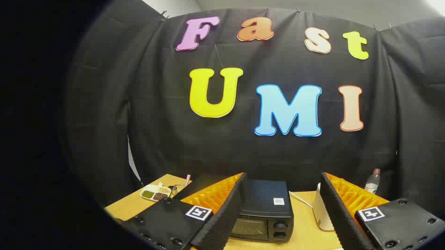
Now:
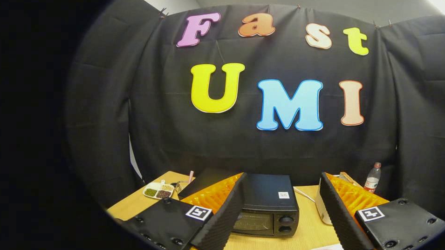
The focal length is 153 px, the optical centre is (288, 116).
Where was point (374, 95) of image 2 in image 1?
[374, 100]
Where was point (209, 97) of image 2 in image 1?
[207, 101]
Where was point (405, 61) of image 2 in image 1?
[405, 64]
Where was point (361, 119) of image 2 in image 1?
[360, 125]
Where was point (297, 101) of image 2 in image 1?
[296, 107]
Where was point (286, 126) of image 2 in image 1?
[284, 132]
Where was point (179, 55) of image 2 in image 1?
[178, 59]
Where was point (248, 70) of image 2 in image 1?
[246, 75]
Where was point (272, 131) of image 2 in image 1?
[270, 137]
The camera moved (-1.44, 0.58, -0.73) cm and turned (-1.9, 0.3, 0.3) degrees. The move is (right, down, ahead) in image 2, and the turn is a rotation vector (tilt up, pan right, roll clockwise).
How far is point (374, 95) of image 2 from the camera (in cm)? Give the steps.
Match in image 1: (374, 100)
Lens distortion: too large to triangulate
Depth ≈ 88.9 cm
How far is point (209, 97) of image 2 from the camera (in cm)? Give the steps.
Match in image 1: (207, 101)
Lens distortion: too large to triangulate
Depth ≈ 76.9 cm
